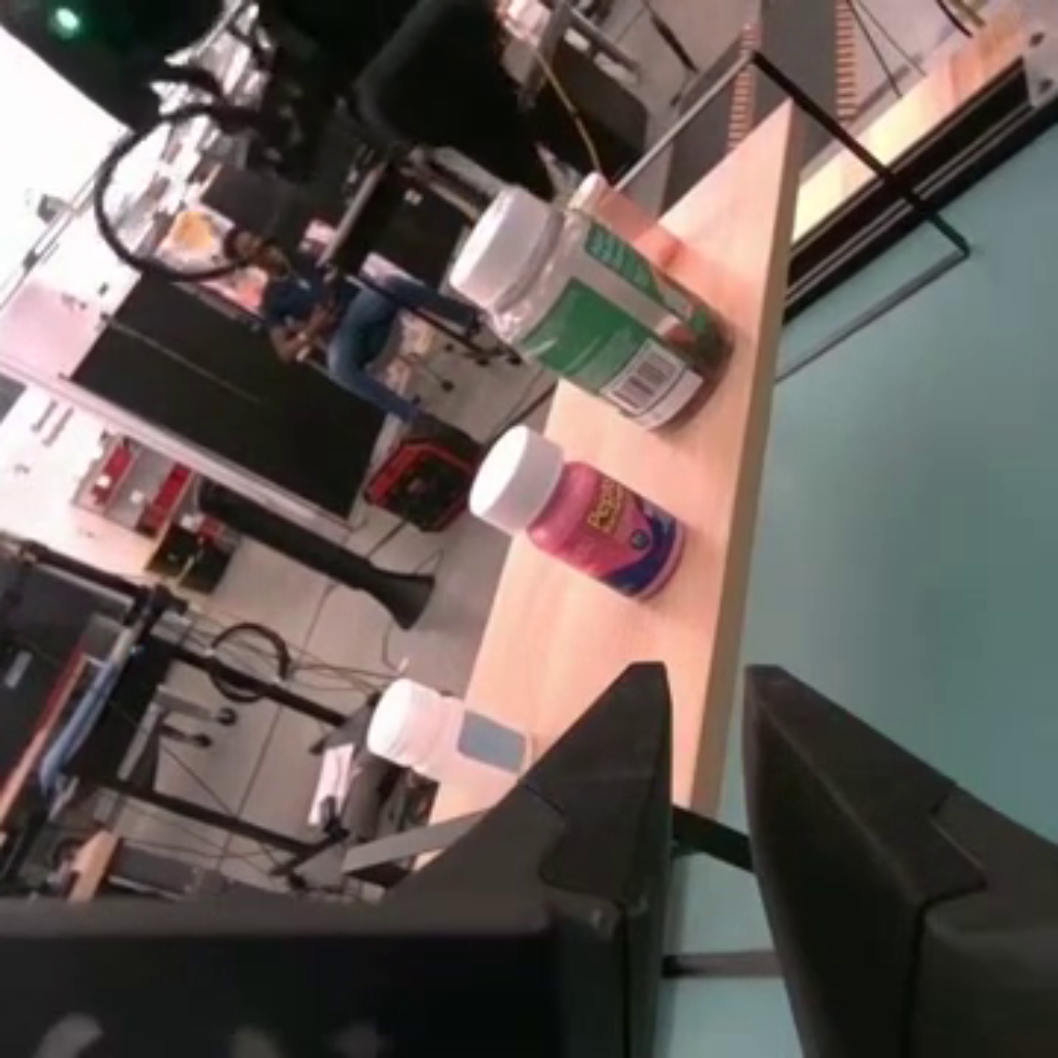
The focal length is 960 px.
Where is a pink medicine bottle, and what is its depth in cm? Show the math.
Pixel: (542, 498)
Opposite edges: (483, 462), (678, 565)
Span in pixels = √((678 - 483)² + (565 - 462)²) = 221 px
True span ≈ 8.6 cm
Depth = focal length · true span / span in pixels = 960 · 8.6 / 221 = 37.4 cm
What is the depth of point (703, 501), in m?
0.382
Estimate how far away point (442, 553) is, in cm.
405.5
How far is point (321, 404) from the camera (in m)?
4.273
